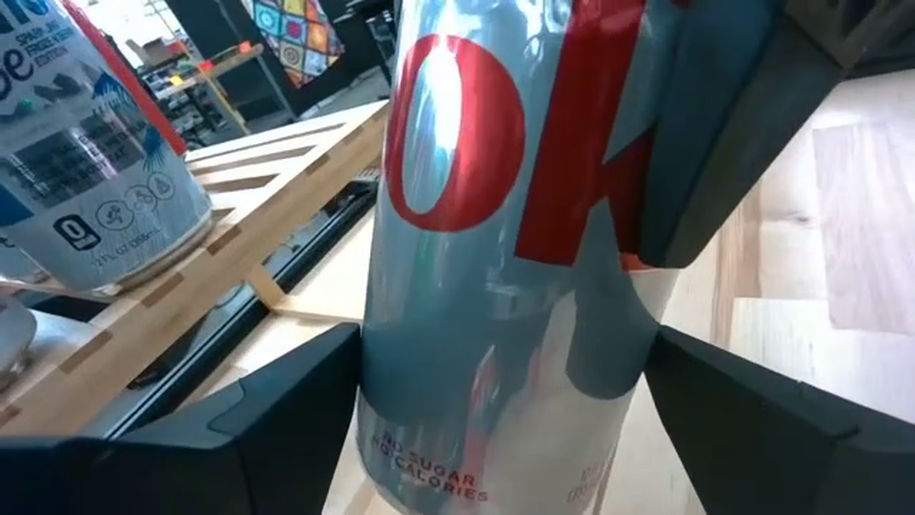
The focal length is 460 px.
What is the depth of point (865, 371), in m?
0.21
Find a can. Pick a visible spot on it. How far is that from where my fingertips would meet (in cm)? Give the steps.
Where the fingertips would meet: at (504, 342), depth ≈ 11.0 cm
Can: at (512, 308), depth ≈ 7.8 cm
Ahead = object depth − fingertip depth = 7.8 − 11.0 = -3.2 cm
Right of the fingertips ≈ -0.2 cm
Down from the fingertips ≈ -1.1 cm
Distance = √(ahead² + right² + down²) = √((-3.2)² + (-0.2)² + (-1.1)²) = 3.4 cm
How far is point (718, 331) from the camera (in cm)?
26.1
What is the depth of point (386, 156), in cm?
8.6
